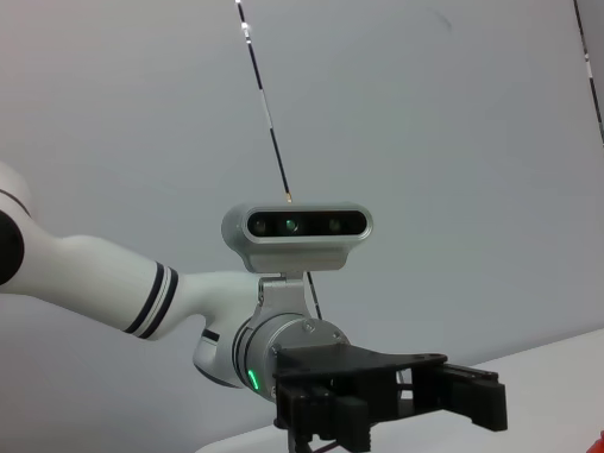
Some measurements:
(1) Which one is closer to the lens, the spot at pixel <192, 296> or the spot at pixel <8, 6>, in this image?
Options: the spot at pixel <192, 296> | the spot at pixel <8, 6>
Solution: the spot at pixel <192, 296>
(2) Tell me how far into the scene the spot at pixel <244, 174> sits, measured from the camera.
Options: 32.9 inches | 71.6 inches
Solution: 32.9 inches
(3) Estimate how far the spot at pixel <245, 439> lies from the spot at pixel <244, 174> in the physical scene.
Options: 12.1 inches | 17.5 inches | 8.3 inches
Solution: 12.1 inches
